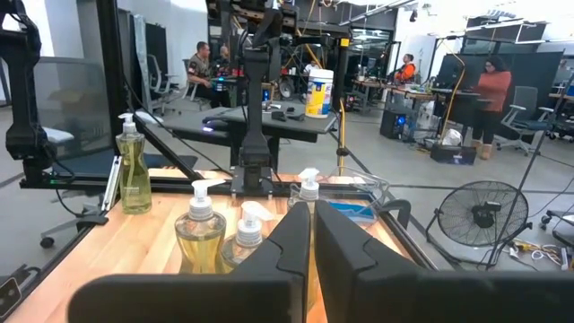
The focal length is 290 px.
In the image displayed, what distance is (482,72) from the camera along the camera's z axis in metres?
4.366

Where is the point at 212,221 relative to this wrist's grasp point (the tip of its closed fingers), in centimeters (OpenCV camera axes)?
(-9.9, 5.3, 24.9)

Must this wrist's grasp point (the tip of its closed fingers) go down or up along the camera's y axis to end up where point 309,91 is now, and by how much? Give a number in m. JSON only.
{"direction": "up", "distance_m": 0.343}

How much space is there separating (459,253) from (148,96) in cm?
526.1

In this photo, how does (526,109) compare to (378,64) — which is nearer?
(526,109)

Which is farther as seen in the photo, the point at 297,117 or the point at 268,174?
the point at 297,117

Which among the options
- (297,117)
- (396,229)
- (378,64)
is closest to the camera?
(396,229)

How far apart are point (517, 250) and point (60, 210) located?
3.493 metres

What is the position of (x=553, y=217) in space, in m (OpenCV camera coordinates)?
(2.519, 0.504, 2.688)

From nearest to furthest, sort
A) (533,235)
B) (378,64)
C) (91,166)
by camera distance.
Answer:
1. (91,166)
2. (533,235)
3. (378,64)

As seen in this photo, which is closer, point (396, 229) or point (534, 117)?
point (396, 229)

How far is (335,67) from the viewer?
1458 millimetres

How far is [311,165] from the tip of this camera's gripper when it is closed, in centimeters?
349.3

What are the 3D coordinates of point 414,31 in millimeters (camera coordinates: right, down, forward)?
(2486, -2506, 5490)

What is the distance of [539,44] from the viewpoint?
4.740 metres

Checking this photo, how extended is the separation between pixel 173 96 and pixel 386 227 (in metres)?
5.581

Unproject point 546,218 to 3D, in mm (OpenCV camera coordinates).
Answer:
(2395, 501, 2624)

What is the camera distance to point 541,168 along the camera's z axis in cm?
425.2

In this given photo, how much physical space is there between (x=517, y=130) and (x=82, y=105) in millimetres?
6186

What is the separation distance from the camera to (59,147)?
1709mm

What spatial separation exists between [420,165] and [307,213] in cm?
432.2

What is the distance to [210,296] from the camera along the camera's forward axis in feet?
0.114

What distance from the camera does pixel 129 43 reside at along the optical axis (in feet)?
16.526

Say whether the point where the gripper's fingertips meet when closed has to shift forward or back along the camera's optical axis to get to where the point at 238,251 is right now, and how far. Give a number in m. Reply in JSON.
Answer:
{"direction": "forward", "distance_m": 0.207}

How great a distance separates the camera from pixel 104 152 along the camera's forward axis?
1.945 metres

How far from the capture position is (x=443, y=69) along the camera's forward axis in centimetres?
479.1

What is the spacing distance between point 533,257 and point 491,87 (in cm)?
317.4
